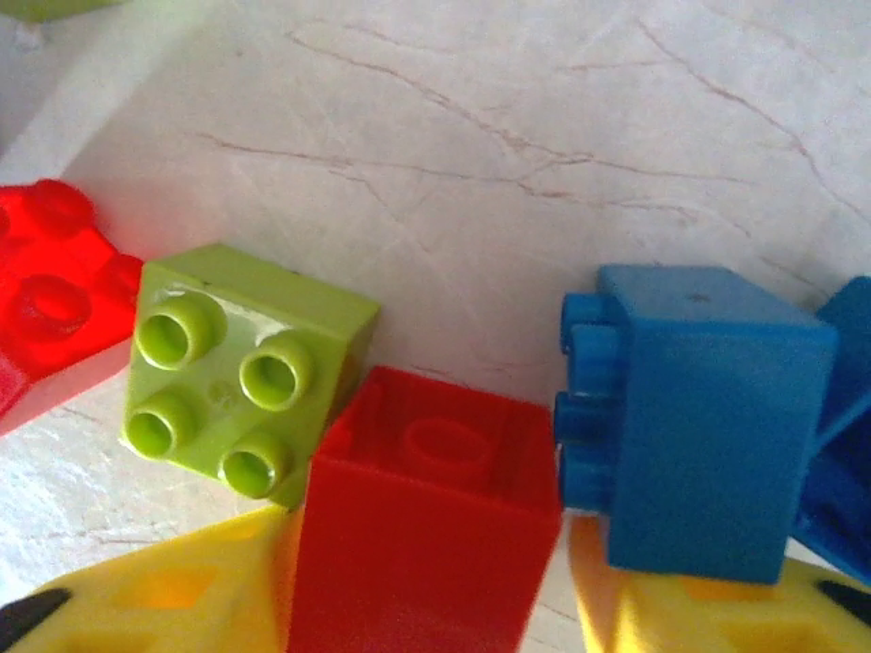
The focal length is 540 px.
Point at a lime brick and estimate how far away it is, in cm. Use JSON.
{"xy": [247, 369], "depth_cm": 7.4}
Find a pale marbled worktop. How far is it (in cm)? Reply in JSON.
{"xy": [545, 136], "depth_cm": 7.9}
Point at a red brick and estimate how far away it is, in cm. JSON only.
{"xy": [423, 517], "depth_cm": 6.7}
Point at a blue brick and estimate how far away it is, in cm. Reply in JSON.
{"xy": [708, 423], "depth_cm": 5.8}
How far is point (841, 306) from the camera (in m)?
0.076
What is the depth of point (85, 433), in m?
0.111
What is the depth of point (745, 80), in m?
0.073
